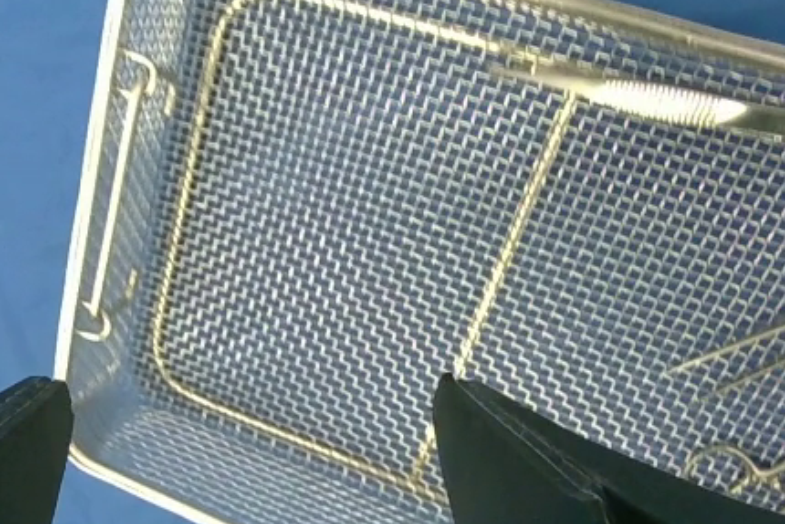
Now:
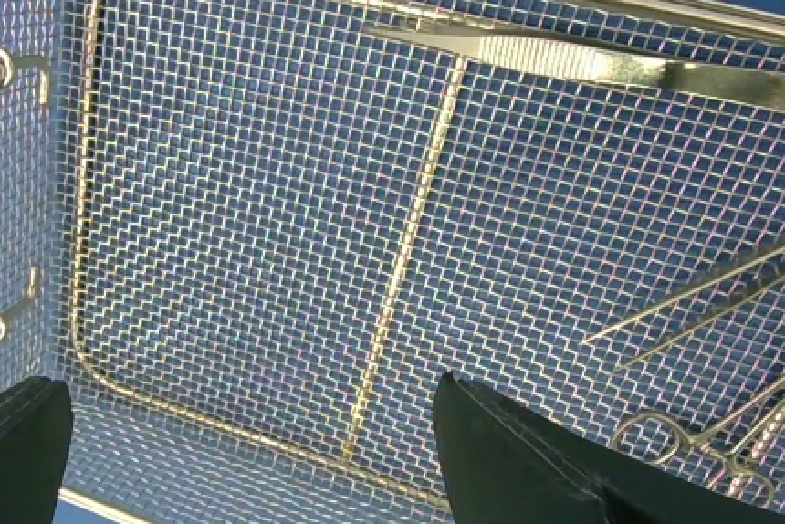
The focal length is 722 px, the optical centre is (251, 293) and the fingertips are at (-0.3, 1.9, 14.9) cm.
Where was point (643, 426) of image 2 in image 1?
[714, 459]
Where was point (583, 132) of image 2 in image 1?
[680, 176]
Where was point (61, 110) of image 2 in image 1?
[174, 123]
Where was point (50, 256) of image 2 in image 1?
[143, 262]
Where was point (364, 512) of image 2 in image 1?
out of view
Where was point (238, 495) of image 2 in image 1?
[310, 505]
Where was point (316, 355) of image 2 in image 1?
[398, 373]
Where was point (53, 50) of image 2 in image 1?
[176, 66]
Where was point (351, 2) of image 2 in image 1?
[471, 43]
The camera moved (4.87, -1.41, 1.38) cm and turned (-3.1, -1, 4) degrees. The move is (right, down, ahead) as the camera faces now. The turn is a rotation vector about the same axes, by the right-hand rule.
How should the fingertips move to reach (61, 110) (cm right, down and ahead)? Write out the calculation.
Same point in image 1: (174, 123)
Lens distortion: small
Corrected for the turn = (174, 123) rotated by (3.1, 1, -4) degrees = (173, 87)
Disparity in x = 173 - 61 = 112 px
Pixels from centre = 173 - 251 = -78 px
Depth = (focal length * move right - pixels from centre * move ahead) / disparity = (722 * 4.87 - (-78) * 1.38) / 112 = (3516.14 - (-107.64)) / 112 = 3623.78 / 112 = 32.4 cm
Right of the camera = (x - centre x) * depth / focal length = (61 - 251) * 32.4 / 722 = -8.5 cm
Down from the camera = (y - centre y) * depth / focal length = (110 - 293) * 32.4 / 722 = -8.2 cm
From the fingertips = (right, down, depth) - fingertips = (-8.5, -8.2, 32.4) - (-0.3, 1.9, 14.9) = (-8.2, -10.1, 17.5) cm
Between the fingers? no
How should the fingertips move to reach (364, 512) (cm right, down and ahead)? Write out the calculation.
Same point in image 1: out of view, so can't triangulate
Depth by eye ~ 34.2 cm
Right of the camera = (x - centre x) * depth / focal length = (364 - 251) * 34.2 / 722 = 5.4 cm
Down from the camera = (y - centre y) * depth / focal length = (512 - 293) * 34.2 / 722 = 10.4 cm
From the fingertips = (right, down, depth) - fingertips = (5.4, 10.4, 34.2) - (-0.3, 1.9, 14.9) = (5.7, 8.5, 19.3) cm
Between the fingers? no
